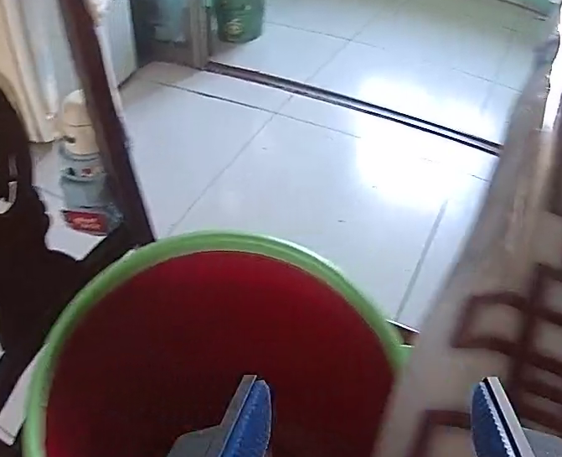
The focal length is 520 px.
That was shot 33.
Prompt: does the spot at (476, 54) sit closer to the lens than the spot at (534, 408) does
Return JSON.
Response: {"answer": false}

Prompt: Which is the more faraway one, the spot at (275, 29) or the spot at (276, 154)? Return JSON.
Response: {"answer": "spot at (275, 29)"}

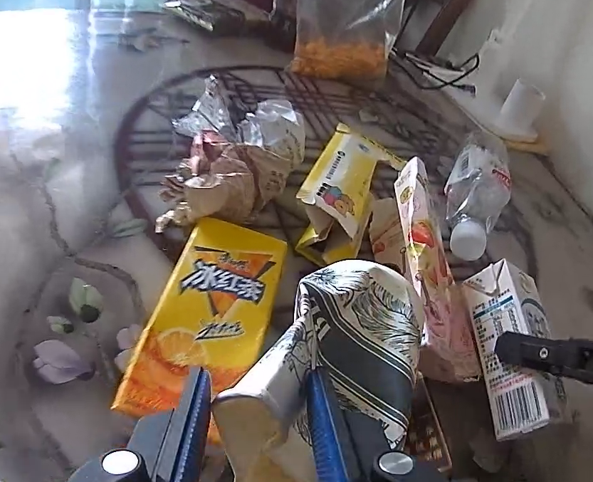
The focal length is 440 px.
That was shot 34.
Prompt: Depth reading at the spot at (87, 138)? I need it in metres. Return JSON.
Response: {"answer_m": 0.35}

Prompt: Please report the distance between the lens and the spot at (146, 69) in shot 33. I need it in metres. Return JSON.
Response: {"answer_m": 1.83}

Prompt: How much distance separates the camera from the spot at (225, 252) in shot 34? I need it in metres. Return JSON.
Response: {"answer_m": 0.24}

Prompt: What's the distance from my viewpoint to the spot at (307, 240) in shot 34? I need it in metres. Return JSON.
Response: {"answer_m": 0.30}

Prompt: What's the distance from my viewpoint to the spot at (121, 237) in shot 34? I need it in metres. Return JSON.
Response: {"answer_m": 0.28}

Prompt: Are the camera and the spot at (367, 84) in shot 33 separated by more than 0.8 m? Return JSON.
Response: {"answer": true}

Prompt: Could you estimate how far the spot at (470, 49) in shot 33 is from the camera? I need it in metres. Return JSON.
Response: {"answer_m": 1.95}

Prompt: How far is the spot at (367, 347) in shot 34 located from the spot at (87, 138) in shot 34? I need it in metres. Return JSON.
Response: {"answer_m": 0.31}

